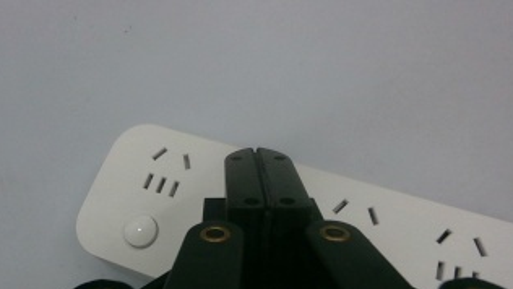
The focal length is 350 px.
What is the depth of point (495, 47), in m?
0.209
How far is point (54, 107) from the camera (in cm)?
22.0
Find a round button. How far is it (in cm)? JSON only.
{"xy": [140, 231], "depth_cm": 15.1}
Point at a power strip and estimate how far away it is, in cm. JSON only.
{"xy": [442, 242], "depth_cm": 14.3}
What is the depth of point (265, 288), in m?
0.087
